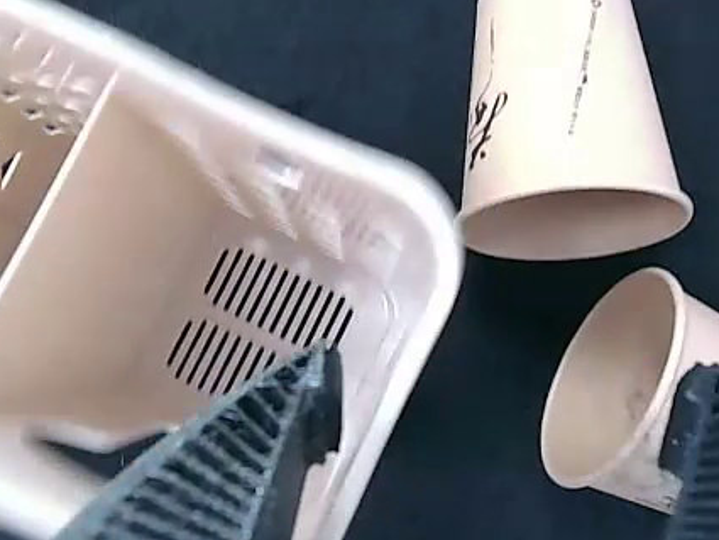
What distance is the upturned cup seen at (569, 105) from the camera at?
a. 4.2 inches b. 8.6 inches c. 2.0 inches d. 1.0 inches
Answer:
b
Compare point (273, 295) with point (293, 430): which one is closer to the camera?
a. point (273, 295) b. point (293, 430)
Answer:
b
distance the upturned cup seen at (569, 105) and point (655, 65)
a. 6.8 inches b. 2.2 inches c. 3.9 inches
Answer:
c
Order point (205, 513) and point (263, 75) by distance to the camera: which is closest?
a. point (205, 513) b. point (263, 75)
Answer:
a
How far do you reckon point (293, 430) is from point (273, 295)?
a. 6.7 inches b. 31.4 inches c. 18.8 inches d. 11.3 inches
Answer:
a
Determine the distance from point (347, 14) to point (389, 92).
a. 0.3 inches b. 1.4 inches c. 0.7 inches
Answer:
b
